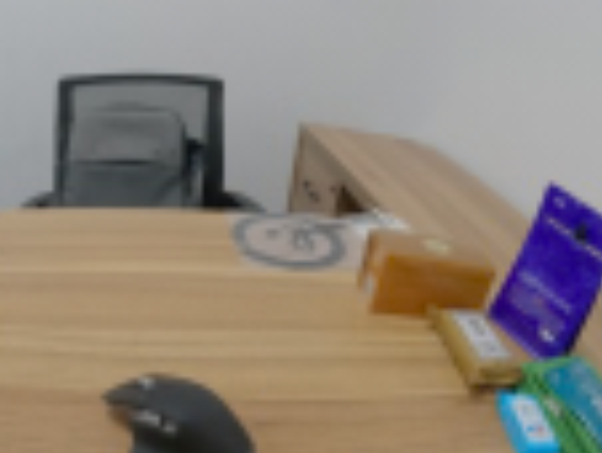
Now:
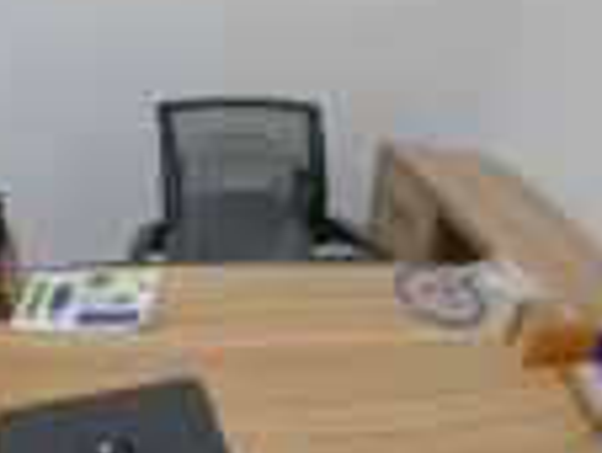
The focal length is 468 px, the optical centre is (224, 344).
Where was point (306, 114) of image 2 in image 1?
[208, 88]
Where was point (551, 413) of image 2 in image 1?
[409, 363]
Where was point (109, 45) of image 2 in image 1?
[44, 33]
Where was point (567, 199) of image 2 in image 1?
[500, 180]
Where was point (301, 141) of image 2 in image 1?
[200, 114]
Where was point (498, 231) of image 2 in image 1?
[398, 196]
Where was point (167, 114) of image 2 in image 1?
[68, 88]
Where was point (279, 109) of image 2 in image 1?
[181, 83]
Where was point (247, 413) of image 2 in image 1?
[2, 327]
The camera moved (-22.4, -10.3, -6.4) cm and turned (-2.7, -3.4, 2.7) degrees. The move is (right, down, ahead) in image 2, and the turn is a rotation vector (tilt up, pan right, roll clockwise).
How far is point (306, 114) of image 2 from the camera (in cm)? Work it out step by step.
Same point in image 1: (208, 88)
Lens distortion: too large to triangulate
Estimated depth ~ 110.3 cm
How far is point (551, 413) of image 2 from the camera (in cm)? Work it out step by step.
Same point in image 1: (409, 363)
Lens distortion: too large to triangulate
Estimated depth ~ 50.5 cm
